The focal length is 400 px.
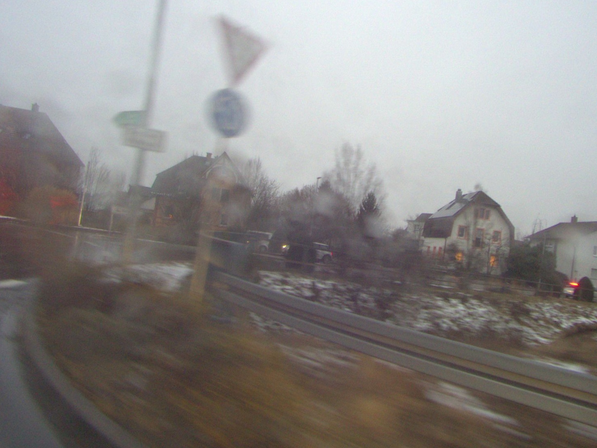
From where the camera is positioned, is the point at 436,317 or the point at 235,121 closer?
the point at 235,121

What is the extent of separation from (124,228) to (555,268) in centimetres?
4449

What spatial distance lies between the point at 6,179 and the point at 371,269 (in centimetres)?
3120

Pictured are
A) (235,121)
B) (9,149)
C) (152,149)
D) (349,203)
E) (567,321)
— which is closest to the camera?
(235,121)

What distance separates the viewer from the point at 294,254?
51.5 ft

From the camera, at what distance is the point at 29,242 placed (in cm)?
2421

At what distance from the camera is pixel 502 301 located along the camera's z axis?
60.1 feet

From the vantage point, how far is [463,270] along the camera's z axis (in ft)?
71.8

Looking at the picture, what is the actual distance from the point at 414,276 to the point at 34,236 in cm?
2346

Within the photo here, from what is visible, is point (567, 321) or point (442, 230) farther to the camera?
point (442, 230)

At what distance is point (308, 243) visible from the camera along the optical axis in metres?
15.8

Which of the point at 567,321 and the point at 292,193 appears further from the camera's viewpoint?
the point at 292,193

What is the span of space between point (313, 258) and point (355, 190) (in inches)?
157

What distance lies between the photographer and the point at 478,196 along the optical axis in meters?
24.7

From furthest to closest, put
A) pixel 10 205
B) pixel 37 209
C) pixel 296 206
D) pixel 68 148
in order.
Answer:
pixel 296 206 → pixel 68 148 → pixel 10 205 → pixel 37 209

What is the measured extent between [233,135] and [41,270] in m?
3.29

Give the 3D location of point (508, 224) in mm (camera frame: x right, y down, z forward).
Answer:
(26434, -28, 48586)

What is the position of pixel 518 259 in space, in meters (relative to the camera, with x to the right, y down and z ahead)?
(25.99, 3.96, 45.35)

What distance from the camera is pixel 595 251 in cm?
4947

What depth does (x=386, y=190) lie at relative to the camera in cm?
1869

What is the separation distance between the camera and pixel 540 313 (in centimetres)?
1916

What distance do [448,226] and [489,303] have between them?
111 feet

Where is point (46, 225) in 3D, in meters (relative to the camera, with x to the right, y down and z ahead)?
(-13.97, 0.11, 23.71)
